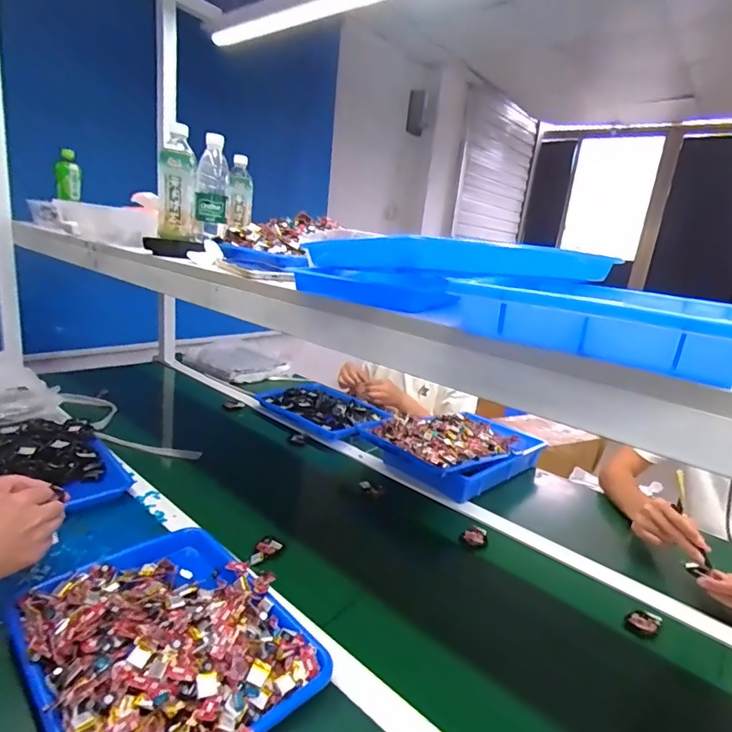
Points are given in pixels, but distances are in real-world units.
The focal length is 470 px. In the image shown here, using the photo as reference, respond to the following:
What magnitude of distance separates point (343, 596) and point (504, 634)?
0.910 feet

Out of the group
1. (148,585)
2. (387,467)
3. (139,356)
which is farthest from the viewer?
(139,356)

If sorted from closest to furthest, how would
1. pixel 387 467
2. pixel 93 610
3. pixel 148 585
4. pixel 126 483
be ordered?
pixel 93 610 < pixel 148 585 < pixel 126 483 < pixel 387 467

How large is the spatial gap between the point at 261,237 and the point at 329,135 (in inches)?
70.14

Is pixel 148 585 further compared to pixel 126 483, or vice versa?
pixel 126 483

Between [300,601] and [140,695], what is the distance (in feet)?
0.666

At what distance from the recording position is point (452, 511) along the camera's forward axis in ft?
2.750

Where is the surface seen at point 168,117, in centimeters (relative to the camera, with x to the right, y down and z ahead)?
(-53.0, -66.5, 126.9)

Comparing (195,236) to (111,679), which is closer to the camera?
(111,679)

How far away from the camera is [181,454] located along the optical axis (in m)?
0.981

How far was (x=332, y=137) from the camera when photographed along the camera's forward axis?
233.5 centimetres

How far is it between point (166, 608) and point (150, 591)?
0.051 meters

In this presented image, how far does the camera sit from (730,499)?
89.8 centimetres

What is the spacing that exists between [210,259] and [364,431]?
460mm

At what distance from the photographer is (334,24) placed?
2.083 metres

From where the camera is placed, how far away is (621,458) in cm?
101.3

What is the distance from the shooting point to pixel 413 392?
1.384 meters

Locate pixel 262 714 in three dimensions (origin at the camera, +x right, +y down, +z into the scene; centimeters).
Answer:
(-10.1, 34.0, 46.3)

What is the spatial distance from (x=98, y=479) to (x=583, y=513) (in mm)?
986

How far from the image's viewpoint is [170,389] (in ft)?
5.198

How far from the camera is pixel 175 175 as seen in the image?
788 millimetres

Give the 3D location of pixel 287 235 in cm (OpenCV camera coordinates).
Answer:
(-12.7, -21.2, 76.9)

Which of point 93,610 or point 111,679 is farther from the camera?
point 93,610
